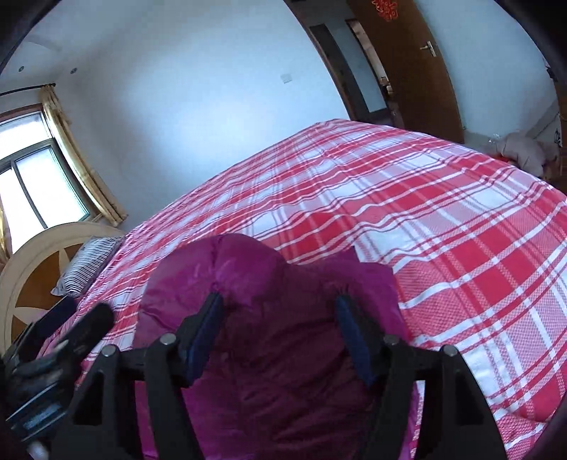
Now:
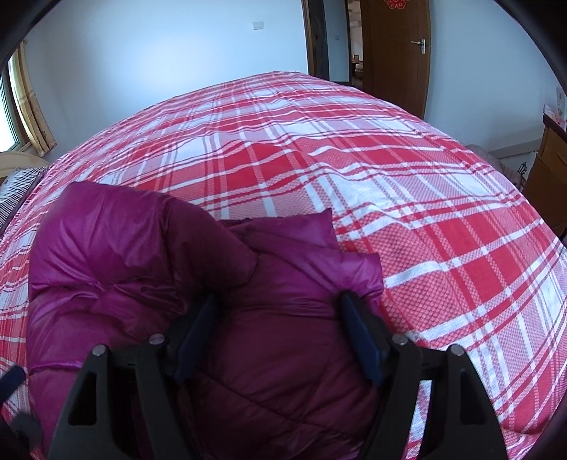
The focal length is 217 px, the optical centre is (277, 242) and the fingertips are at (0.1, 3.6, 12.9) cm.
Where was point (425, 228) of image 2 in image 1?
[440, 257]
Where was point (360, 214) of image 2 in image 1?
[388, 259]
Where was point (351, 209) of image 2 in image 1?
[382, 256]
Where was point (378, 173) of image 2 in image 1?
[405, 219]
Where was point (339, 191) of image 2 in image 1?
[374, 244]
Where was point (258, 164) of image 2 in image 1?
[317, 231]
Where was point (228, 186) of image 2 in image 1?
[298, 252]
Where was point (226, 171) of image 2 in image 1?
[295, 240]
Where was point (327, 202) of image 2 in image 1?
[367, 254]
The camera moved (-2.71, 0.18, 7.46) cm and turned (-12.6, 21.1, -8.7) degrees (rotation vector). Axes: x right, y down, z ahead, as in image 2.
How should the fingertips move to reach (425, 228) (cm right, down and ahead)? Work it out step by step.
Same point in image 1: (440, 257)
Lens distortion: too large to triangulate
Depth ≈ 13.7 cm
Right of the camera ≈ 11.2 cm
Down from the camera ≈ -1.0 cm
From the fingertips = (right, down, depth) - fingertips = (11.2, -1.0, 13.7) - (0.1, 3.6, 12.9) = (11.1, -4.6, 0.8) cm
Between the fingers? no
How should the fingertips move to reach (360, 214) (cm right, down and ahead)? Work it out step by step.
Same point in image 1: (388, 259)
Lens distortion: too large to triangulate
Depth ≈ 15.2 cm
Right of the camera ≈ 6.2 cm
Down from the camera ≈ -2.1 cm
From the fingertips = (right, down, depth) - fingertips = (6.2, -2.1, 15.2) - (0.1, 3.6, 12.9) = (6.1, -5.7, 2.3) cm
Between the fingers? no
